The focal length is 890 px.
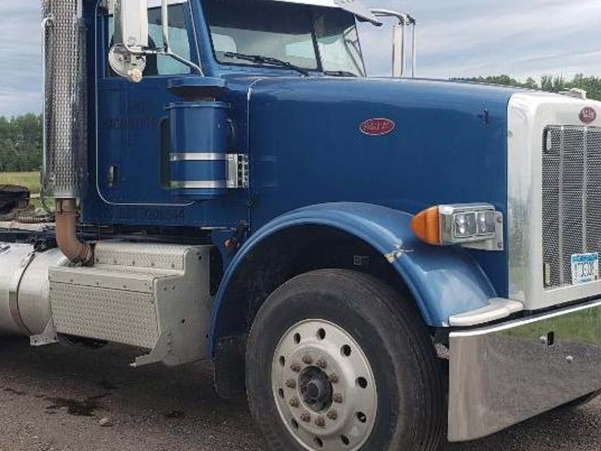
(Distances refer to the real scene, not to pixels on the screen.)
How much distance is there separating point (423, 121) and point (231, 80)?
1.43 metres

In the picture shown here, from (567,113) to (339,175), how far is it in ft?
4.21

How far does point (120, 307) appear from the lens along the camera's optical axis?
5.71 metres

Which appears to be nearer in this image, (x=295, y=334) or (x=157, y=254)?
(x=295, y=334)

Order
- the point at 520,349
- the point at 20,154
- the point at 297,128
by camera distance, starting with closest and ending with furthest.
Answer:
the point at 520,349, the point at 297,128, the point at 20,154

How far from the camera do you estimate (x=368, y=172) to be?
5.11m

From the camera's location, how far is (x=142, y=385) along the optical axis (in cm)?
694

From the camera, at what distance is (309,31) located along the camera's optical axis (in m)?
6.41

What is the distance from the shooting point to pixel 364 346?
4.49 meters

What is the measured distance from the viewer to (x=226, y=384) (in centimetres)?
548

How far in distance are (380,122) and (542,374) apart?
1.59 metres

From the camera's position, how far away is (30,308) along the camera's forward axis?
257 inches

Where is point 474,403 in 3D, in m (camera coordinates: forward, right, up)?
(4.29, 0.81, -0.83)

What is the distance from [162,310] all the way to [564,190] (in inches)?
97.3

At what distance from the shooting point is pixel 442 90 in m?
4.93

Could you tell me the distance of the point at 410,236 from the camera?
4553 mm

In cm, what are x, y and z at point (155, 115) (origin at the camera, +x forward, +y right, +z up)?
(604, -100, 75)

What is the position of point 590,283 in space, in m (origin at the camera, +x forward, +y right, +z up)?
(5.10, 1.60, -0.32)

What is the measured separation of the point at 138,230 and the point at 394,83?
2313mm

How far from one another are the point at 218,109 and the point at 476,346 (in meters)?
2.18

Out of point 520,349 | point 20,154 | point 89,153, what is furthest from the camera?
point 20,154

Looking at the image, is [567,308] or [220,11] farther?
[220,11]
